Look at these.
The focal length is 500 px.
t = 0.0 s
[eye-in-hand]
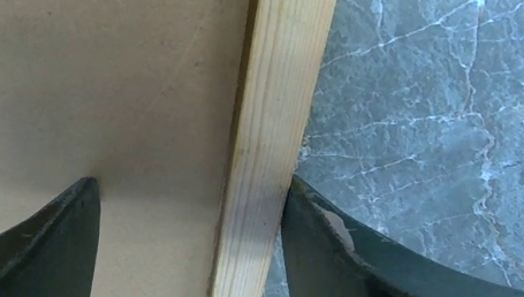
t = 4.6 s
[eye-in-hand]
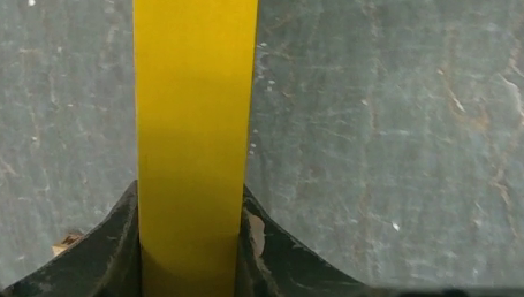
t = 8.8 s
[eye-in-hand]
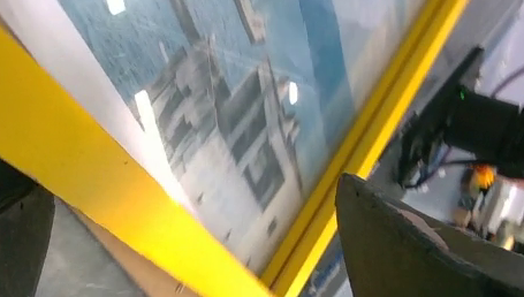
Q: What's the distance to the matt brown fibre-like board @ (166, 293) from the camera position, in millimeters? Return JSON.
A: {"estimate_mm": 228}
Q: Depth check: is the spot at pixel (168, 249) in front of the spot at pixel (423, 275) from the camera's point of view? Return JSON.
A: {"estimate": false}
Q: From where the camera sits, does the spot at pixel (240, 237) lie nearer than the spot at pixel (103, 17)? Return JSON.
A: {"estimate": false}
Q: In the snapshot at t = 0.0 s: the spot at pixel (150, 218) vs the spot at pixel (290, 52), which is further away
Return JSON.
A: {"estimate": "spot at pixel (150, 218)"}
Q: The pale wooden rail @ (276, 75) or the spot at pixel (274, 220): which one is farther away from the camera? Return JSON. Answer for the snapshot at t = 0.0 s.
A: {"estimate": "spot at pixel (274, 220)"}
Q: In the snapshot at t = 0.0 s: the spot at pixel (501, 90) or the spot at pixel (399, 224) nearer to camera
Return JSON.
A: {"estimate": "spot at pixel (501, 90)"}
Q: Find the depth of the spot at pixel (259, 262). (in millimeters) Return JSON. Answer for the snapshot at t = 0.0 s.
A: {"estimate_mm": 159}
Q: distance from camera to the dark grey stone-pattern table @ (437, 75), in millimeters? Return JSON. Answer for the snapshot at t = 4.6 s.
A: {"estimate_mm": 358}
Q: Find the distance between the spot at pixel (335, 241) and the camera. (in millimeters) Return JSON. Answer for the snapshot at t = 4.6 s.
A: {"estimate_mm": 445}
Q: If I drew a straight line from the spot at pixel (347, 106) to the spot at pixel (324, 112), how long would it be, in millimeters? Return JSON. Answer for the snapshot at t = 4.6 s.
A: {"estimate_mm": 19}
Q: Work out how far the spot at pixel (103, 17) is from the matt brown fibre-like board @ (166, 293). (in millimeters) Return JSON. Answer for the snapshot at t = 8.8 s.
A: {"estimate_mm": 140}
